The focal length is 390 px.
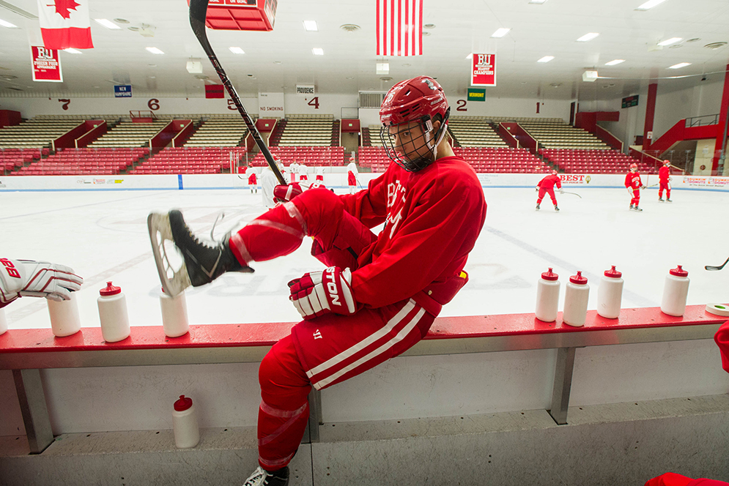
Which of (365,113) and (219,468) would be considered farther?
(365,113)

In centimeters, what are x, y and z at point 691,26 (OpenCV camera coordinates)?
(905, -600, 1070)

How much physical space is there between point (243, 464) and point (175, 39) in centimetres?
1367

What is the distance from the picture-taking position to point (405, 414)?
1598mm

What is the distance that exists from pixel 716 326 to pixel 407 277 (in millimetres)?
1405

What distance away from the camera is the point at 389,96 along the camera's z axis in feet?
4.08

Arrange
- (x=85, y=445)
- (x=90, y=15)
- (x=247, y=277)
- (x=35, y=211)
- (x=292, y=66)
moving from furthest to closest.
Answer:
(x=292, y=66) → (x=90, y=15) → (x=35, y=211) → (x=247, y=277) → (x=85, y=445)

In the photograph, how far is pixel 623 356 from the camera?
1.64 m

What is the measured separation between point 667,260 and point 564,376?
2.80m

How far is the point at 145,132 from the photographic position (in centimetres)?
2030

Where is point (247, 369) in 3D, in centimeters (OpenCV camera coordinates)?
(-45, 49, 149)

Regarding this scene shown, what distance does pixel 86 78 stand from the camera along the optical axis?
1733cm

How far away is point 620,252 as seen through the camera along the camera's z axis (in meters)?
3.82

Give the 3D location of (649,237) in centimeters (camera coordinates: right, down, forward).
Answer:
(347, -7, 471)

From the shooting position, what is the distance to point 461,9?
30.5ft

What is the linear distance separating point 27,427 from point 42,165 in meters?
18.5

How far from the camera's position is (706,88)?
18.2 metres

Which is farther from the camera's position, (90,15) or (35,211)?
(90,15)

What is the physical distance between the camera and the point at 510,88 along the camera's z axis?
773 inches

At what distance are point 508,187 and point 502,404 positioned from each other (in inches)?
593

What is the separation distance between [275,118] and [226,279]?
20.4 meters

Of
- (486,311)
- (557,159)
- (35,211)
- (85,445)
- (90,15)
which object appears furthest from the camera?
(557,159)
